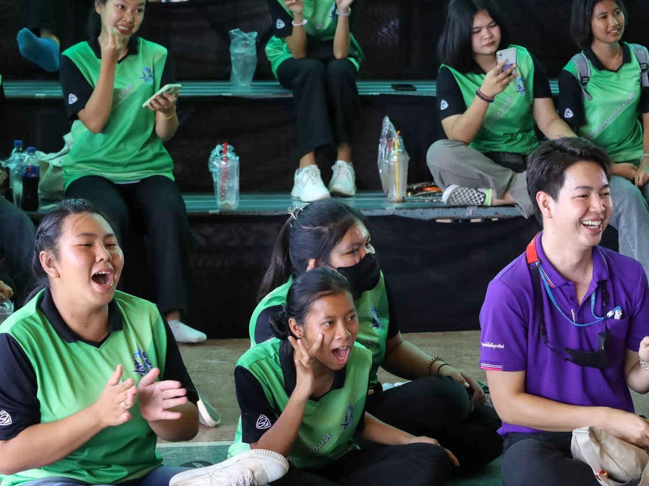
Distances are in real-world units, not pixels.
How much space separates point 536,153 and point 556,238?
0.24 meters

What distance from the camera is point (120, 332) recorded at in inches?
114

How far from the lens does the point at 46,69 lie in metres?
6.35

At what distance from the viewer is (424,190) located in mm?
5824

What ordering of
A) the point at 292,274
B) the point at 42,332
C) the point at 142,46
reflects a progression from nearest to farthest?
1. the point at 42,332
2. the point at 292,274
3. the point at 142,46

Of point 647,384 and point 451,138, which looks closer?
point 647,384

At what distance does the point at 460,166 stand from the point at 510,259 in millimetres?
481

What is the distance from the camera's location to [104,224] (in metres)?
2.88

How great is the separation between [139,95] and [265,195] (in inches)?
38.5

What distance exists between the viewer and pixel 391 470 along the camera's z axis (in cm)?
319

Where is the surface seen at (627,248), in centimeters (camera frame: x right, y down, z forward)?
(131, 2, 524)

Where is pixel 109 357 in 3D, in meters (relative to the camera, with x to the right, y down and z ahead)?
(-0.50, 0.27, 2.87)

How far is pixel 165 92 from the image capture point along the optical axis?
202 inches

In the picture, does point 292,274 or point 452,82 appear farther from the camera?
point 452,82

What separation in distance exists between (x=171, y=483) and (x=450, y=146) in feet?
10.0

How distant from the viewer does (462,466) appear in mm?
3621

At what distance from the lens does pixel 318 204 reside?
131 inches

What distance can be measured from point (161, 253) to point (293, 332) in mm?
2194

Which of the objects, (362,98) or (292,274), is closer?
(292,274)

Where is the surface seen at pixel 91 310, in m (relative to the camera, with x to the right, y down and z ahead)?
(-0.55, 0.16, 2.87)

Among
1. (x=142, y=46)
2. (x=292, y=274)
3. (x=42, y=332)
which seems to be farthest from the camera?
(x=142, y=46)

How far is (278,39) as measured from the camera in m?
6.13

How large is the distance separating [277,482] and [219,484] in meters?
0.21
